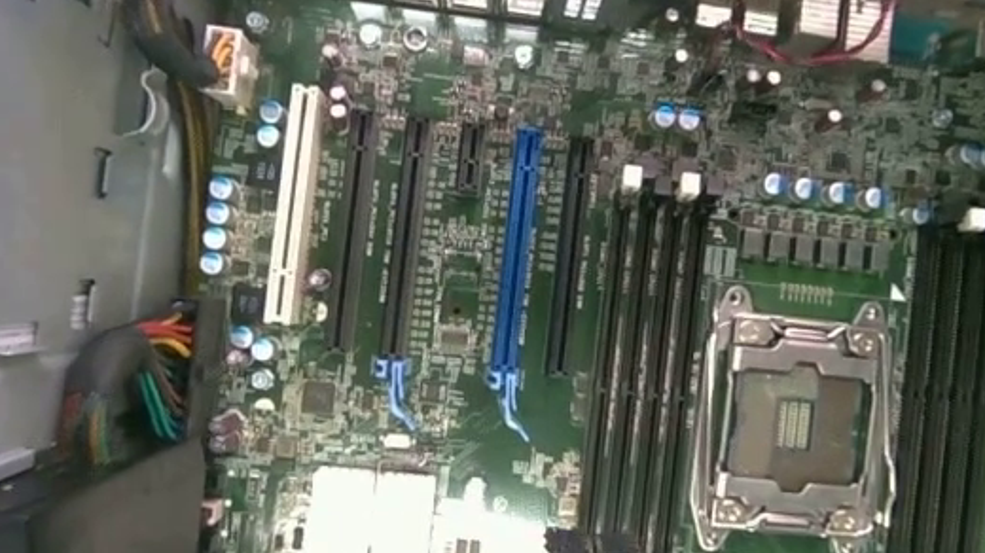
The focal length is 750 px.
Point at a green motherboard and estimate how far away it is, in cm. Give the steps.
Pixel: (537, 216)
Edges: (235, 345), (898, 392)
Span in pixels = sqrt((898 - 235)**2 + (392 - 345)**2) = 665 px
Physical span ~ 25.5 cm
Distance = focal length * physical span / span in pixels = 750 * 25.5 / 665 = 28.8 cm
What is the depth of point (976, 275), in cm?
29.8
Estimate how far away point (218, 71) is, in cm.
24.0
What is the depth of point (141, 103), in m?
0.232
